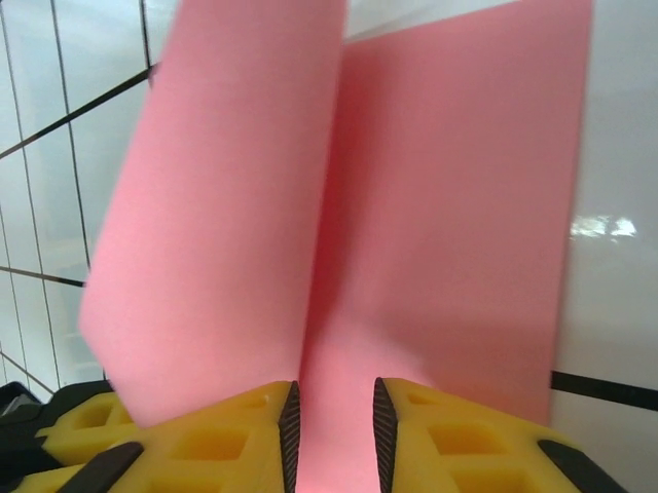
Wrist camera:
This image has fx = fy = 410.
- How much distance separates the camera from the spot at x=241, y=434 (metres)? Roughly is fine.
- 0.07m
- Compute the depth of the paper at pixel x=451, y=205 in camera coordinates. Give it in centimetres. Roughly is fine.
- 9cm
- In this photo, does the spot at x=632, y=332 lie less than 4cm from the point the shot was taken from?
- no
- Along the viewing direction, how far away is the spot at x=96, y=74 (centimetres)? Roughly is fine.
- 20cm
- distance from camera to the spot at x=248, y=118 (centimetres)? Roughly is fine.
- 10cm
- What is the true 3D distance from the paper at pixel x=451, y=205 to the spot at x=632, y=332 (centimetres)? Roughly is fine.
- 4cm
